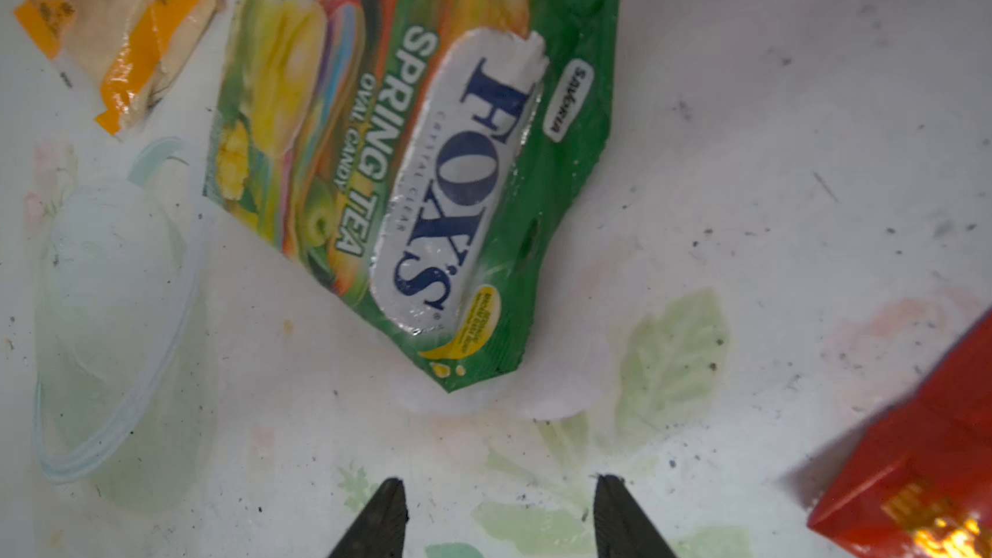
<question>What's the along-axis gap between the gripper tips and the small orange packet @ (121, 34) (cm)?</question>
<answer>15.9 centimetres</answer>
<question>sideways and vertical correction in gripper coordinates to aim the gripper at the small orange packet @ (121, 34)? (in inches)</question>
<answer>7.1 inches to the left; 4.0 inches up</answer>
